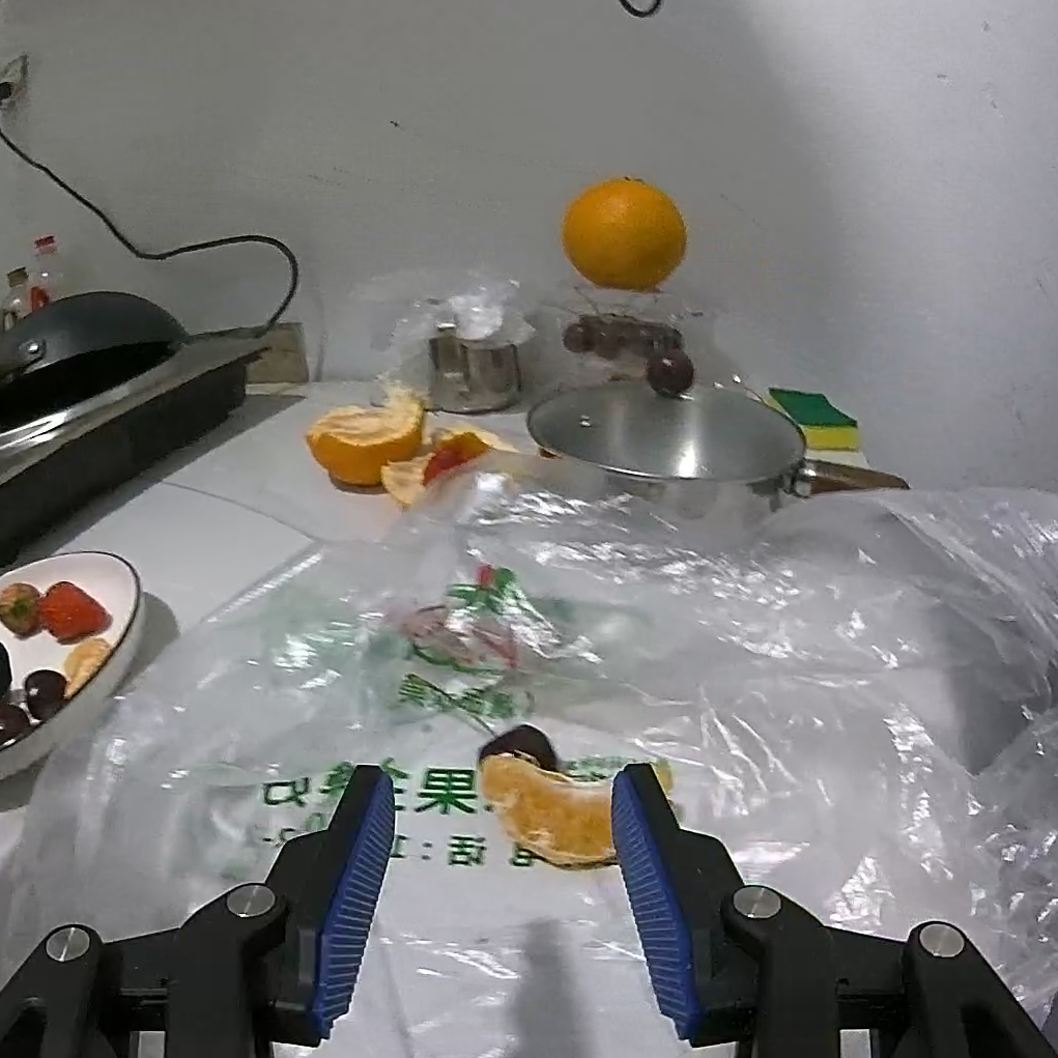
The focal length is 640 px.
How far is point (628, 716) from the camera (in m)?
0.25
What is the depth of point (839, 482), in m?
0.31
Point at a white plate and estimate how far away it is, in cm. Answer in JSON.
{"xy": [129, 599], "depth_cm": 30.5}
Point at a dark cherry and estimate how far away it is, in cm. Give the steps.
Pixel: (522, 741)
Edge pixels: (483, 745), (555, 748)
Size in pixels = √((555 − 483)² + (748 − 745)²) = 72 px
Physical size ≈ 2.6 cm
Distance from the camera = focal length × physical size / size in pixels = 640 × 2.6 / 72 = 23.1 cm
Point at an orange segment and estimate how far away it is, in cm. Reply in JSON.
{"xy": [553, 817], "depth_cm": 19.7}
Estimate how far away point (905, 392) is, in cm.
50.8
